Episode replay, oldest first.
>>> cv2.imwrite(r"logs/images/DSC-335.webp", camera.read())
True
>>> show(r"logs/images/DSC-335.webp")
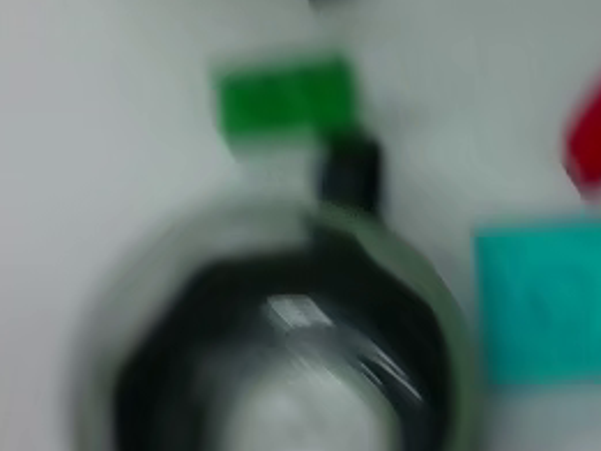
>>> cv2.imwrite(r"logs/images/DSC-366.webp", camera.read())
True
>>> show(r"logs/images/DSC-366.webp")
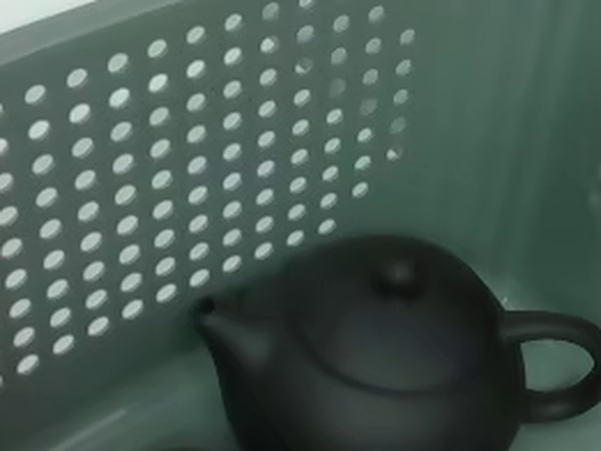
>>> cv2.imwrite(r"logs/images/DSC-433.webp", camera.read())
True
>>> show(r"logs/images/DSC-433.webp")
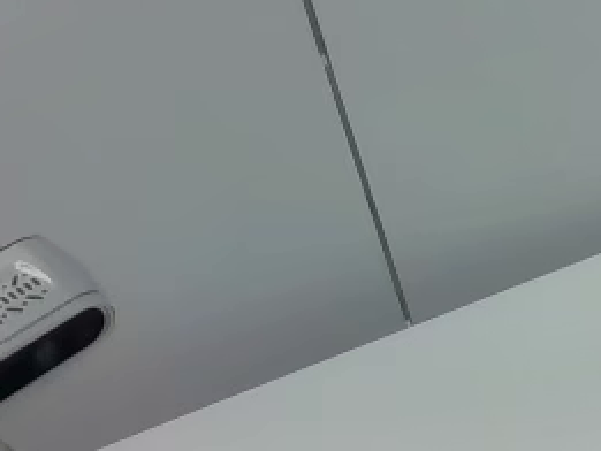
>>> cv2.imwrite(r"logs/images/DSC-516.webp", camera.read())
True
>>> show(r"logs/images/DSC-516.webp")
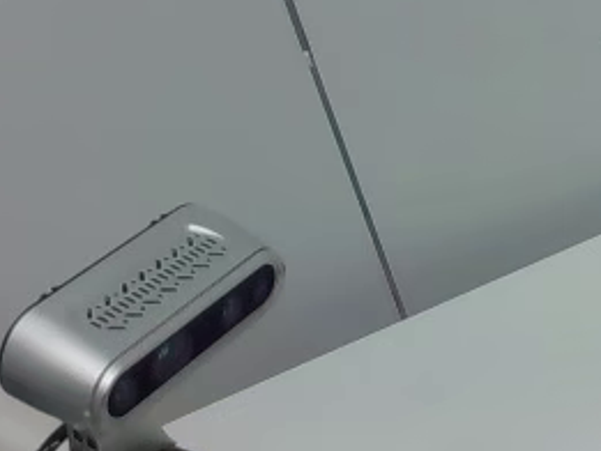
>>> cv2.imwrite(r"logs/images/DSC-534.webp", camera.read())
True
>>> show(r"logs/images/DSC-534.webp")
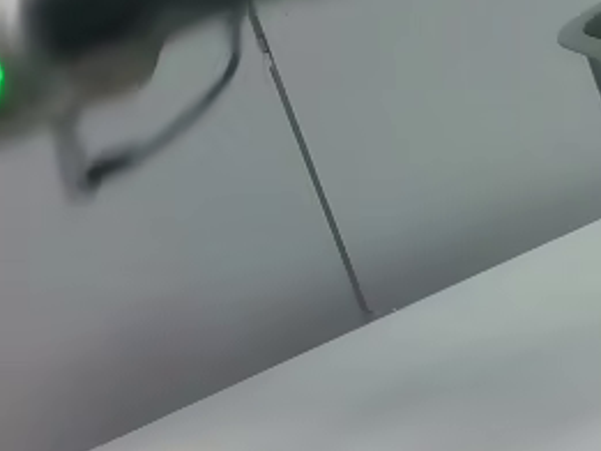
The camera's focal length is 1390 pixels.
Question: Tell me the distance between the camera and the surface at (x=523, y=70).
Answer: Roughly 0.892 m

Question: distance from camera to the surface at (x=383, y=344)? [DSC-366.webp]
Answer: Roughly 0.346 m

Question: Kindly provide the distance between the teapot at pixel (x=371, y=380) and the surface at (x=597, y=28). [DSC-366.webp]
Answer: Roughly 0.108 m

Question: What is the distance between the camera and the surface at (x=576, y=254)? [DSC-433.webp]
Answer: Roughly 0.928 m

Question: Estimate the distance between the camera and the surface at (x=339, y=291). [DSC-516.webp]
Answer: Roughly 0.927 m

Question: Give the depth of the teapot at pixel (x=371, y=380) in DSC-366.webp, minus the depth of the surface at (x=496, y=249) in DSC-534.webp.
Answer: -0.582 m

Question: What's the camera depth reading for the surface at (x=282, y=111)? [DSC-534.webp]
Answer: Roughly 0.886 m

